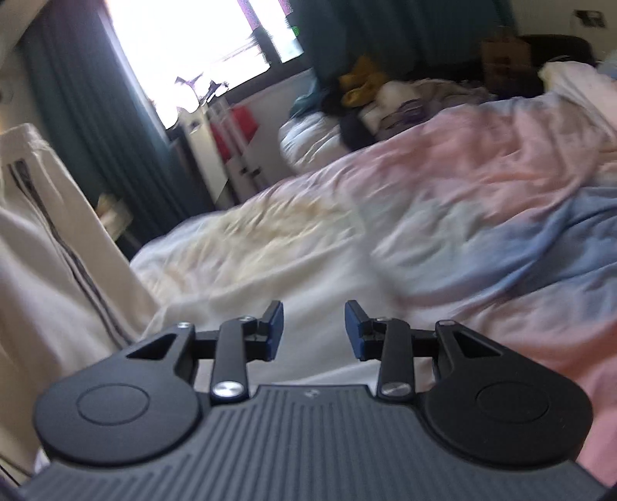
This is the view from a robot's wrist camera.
depth at point 540,199: 0.29 m
depth at point 447,61: 1.27 m
depth at point 102,199: 1.45 m
depth at point 111,59: 1.16 m
